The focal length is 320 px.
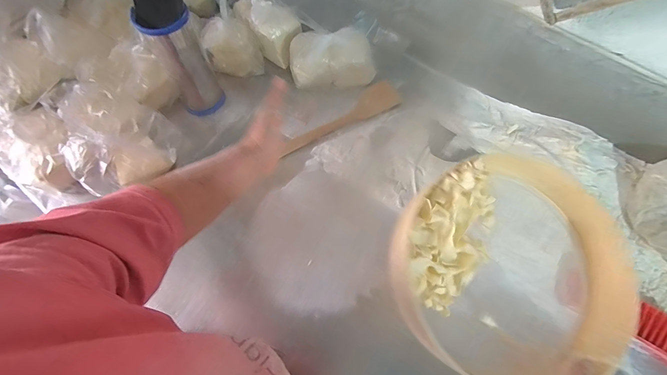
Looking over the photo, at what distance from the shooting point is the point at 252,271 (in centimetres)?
56.6

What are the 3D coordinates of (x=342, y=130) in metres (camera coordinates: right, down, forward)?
(0.021, -0.127, 0.704)

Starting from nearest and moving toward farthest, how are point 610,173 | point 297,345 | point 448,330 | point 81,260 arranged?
point 81,260, point 297,345, point 448,330, point 610,173

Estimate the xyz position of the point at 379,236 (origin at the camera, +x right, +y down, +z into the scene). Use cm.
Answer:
(8.8, 9.3, 60.3)

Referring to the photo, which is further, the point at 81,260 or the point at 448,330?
the point at 448,330

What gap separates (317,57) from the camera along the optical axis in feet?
2.198

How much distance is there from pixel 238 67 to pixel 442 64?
48.9 centimetres

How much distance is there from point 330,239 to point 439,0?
54.6cm

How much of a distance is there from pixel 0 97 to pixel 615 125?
3.806ft

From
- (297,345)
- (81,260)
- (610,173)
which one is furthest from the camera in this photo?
(610,173)

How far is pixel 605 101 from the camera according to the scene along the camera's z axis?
0.605 m

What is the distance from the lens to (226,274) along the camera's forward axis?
559 mm

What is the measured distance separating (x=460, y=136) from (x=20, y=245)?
0.718 meters

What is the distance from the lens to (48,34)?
2.189 feet

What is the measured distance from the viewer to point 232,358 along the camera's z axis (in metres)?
0.267

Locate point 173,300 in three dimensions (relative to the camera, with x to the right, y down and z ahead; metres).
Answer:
(-0.276, 0.194, 0.543)

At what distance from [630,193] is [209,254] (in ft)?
2.639

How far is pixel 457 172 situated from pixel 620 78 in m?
0.411

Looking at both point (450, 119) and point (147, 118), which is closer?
point (147, 118)

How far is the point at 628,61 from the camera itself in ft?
1.759

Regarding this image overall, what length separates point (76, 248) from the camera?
265 mm

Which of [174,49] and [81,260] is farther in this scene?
[174,49]

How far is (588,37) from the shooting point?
1.787ft
